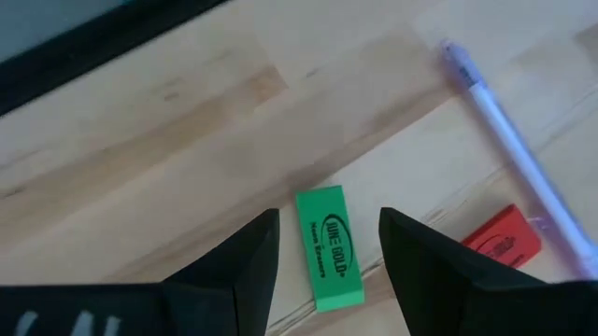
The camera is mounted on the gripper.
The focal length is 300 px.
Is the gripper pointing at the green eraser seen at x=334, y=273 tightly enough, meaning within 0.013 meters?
Nope.

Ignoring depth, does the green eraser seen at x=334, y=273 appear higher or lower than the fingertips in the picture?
In the picture, the green eraser seen at x=334, y=273 appears lower than the fingertips.

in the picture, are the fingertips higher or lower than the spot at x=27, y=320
In the picture, the fingertips appear higher than the spot at x=27, y=320.

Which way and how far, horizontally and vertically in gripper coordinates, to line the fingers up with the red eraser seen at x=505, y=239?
It's 0.078 meters right and 0.020 meters down in the gripper's frame.

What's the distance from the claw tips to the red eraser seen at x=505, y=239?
Close to 0.083 meters.

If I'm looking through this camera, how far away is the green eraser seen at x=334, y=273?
0.122 meters or so.

